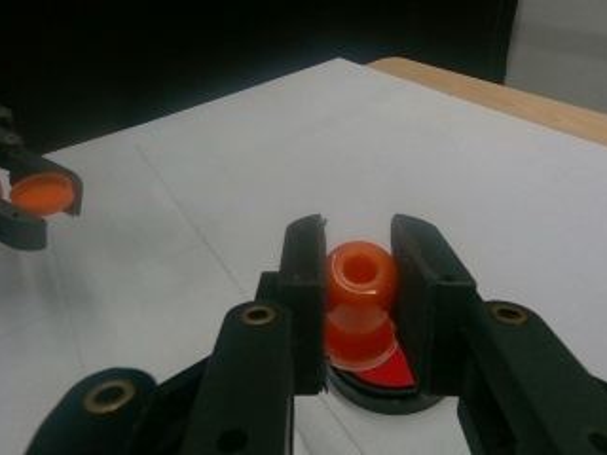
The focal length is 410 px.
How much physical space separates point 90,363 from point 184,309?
55mm

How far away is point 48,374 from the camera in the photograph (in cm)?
22.2

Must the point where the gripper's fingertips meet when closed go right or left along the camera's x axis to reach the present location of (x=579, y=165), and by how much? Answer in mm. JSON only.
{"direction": "right", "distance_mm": 194}

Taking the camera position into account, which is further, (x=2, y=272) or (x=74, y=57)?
(x=74, y=57)

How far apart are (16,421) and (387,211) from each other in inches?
9.43

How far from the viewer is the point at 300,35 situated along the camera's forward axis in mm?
716

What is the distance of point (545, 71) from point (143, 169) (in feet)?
5.09

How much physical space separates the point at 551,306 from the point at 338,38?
713 mm

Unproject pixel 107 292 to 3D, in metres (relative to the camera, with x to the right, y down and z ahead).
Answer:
(-0.124, 0.041, 0.265)

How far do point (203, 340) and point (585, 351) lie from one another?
0.622ft

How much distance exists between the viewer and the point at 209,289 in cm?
25.4

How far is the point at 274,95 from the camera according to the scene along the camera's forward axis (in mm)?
485

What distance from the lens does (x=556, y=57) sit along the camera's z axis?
138.3cm

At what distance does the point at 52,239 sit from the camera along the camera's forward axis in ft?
1.04

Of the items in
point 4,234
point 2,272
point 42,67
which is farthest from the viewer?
point 42,67

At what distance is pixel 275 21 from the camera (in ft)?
2.21

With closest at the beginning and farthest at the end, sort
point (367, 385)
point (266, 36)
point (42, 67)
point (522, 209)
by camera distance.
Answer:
point (367, 385)
point (522, 209)
point (42, 67)
point (266, 36)

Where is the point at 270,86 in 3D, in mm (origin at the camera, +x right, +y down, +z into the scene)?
(-40, -173, 507)

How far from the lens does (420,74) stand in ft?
1.73

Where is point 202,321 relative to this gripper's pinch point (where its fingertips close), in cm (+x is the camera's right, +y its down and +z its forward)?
(-7.1, 4.7, 12.4)

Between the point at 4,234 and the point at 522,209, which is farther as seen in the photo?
the point at 522,209

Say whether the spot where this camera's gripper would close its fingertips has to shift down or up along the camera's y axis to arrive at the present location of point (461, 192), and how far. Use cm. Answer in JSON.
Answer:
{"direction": "up", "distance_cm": 3.2}

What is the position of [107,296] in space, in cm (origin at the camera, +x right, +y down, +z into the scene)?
(-12.2, 4.3, 26.2)

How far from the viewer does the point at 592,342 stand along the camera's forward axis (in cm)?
18.9

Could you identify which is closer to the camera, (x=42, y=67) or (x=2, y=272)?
(x=2, y=272)

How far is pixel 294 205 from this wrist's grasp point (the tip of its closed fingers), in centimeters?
20.0

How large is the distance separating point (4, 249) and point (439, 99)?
40.6cm
